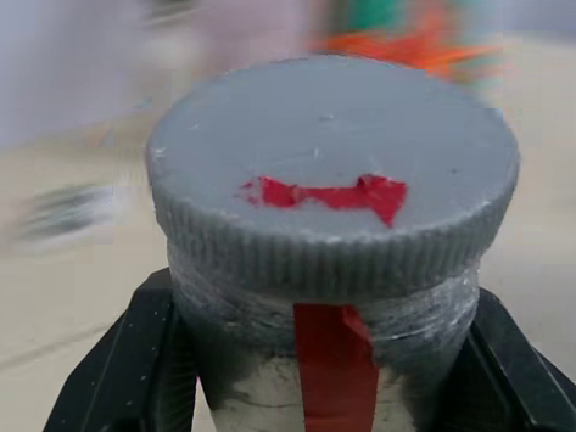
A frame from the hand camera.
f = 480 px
Depth reading at the lid at pixel (x=334, y=173), in cm? Roughly is fine. Just the number.
6

In this picture, how far from the camera is the spot at (x=225, y=280), in cm? Roughly is fine. Just the number.
6

Along the viewing direction, how far away is the spot at (x=459, y=144), in cm? Roughly is fine. Just the number.
6

